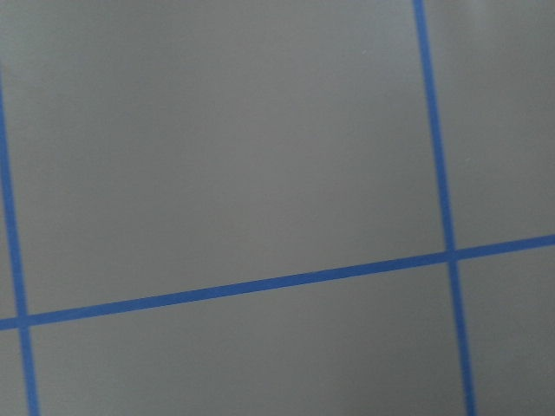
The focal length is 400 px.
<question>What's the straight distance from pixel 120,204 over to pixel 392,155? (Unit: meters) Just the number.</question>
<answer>0.261</answer>
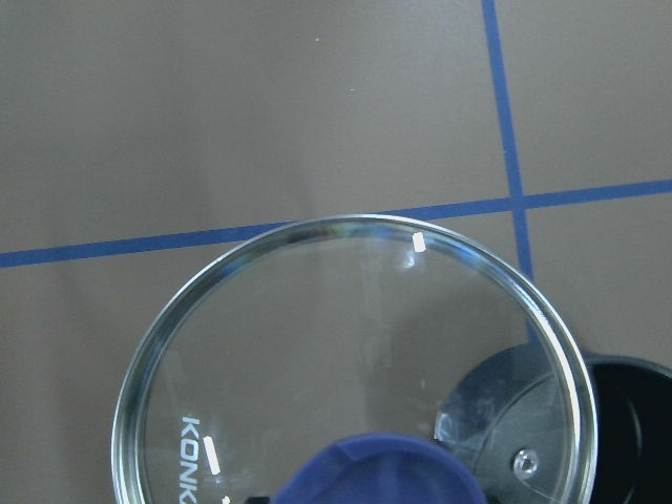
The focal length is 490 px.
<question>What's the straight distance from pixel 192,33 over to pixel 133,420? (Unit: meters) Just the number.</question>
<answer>0.277</answer>
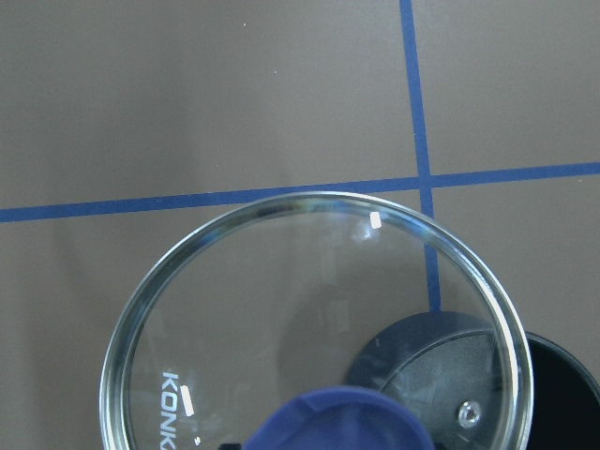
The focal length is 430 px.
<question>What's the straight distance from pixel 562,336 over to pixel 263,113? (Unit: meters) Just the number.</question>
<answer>0.309</answer>
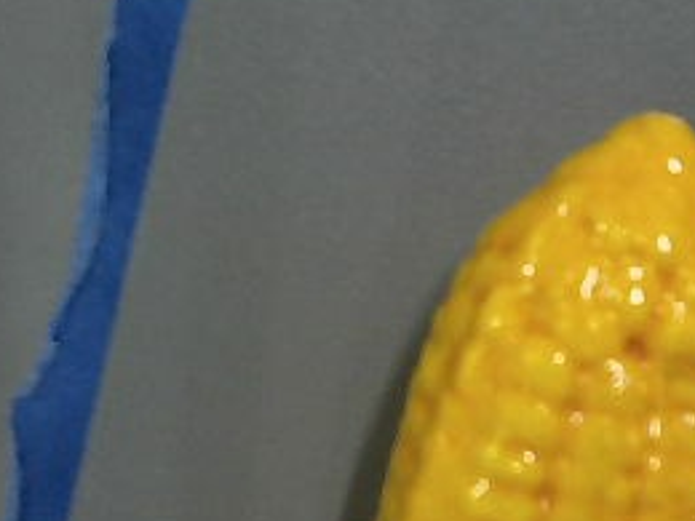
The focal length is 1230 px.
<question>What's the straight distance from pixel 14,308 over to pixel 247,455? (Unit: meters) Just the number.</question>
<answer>0.034</answer>
